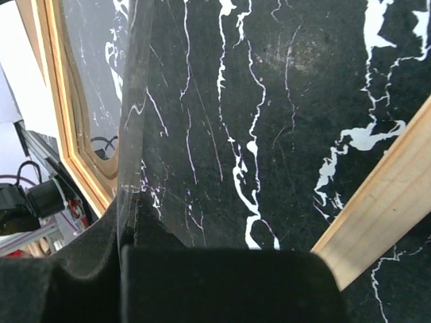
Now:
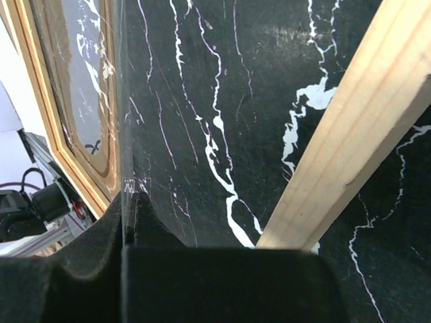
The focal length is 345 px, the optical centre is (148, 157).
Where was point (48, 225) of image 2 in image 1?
[41, 222]
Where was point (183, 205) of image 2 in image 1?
[198, 218]
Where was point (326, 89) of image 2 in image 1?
[372, 133]
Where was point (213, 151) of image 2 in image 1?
[241, 172]
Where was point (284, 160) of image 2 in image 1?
[317, 190]
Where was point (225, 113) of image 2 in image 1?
[261, 140]
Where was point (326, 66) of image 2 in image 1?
[376, 113]
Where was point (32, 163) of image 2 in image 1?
[26, 157]
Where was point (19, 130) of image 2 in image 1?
[15, 122]
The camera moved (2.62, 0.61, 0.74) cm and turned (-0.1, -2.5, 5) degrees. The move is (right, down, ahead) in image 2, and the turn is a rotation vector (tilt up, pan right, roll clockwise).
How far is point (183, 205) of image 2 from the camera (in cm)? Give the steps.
Same point in image 1: (198, 218)
Lens distortion: small
Without the rotation = (198, 218) rotated by (0.1, 2.5, -5) degrees = (219, 213)
Shift in x = 219 − 183 = 36 px
Pixels from centre = 219 − 148 = 71 px
Depth = (focal length × move right − pixels from centre × move ahead) / shift = (345 × 2.62 − 71 × 0.74) / 36 = (903.9 − 52.54) / 36 = 851.36 / 36 = 23.6 cm
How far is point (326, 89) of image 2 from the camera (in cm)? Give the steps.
Same point in image 1: (372, 133)
Lens distortion: small
Without the rotation = (372, 133) rotated by (0.1, 2.5, -5) degrees = (391, 111)
Shift in x = 391 − 326 = 65 px
Pixels from centre = 391 − 148 = 243 px
Depth = (focal length × move right − pixels from centre × move ahead) / shift = (345 × 2.62 − 243 × 0.74) / 65 = (903.9 − 179.82) / 65 = 724.08 / 65 = 11.1 cm
